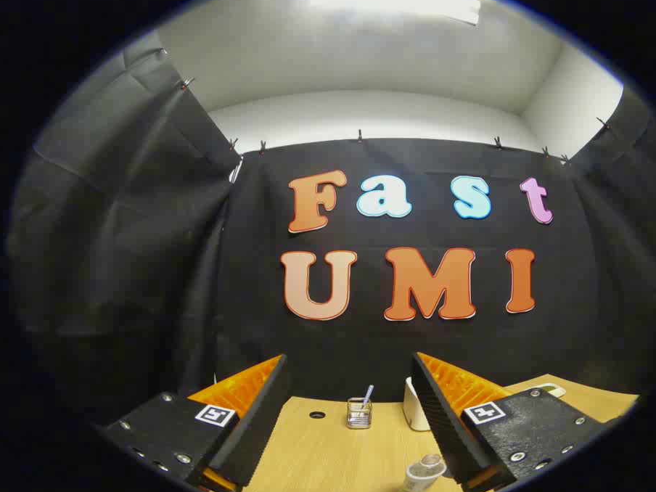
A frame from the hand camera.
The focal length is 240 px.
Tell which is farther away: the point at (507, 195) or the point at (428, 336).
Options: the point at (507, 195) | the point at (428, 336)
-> the point at (507, 195)
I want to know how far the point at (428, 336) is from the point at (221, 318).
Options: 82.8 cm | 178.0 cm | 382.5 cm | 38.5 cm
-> 82.8 cm
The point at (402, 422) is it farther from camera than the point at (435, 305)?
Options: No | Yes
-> No
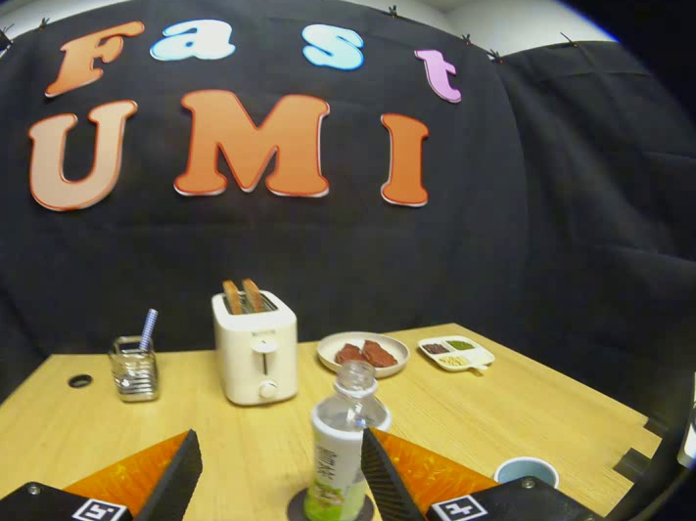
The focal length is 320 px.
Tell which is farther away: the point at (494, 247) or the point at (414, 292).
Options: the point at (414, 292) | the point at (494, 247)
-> the point at (494, 247)
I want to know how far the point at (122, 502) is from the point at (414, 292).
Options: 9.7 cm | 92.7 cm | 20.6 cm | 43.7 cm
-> 92.7 cm
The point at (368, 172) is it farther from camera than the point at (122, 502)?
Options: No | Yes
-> Yes
